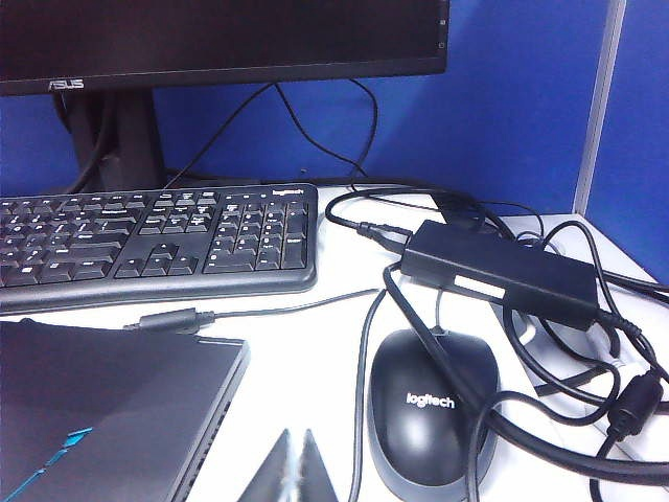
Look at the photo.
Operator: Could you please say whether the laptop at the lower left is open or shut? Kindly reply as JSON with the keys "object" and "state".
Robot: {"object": "laptop", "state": "shut"}
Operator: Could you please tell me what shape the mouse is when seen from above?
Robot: The mouse is a rounded oval.
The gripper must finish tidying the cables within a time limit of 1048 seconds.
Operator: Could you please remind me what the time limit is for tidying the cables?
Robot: The time limit is 1048 seconds.
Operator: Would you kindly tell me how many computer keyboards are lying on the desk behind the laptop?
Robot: There is one keyboard behind the laptop.
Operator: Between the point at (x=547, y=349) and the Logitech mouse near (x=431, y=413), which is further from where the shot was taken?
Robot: Probably the point at (x=547, y=349).
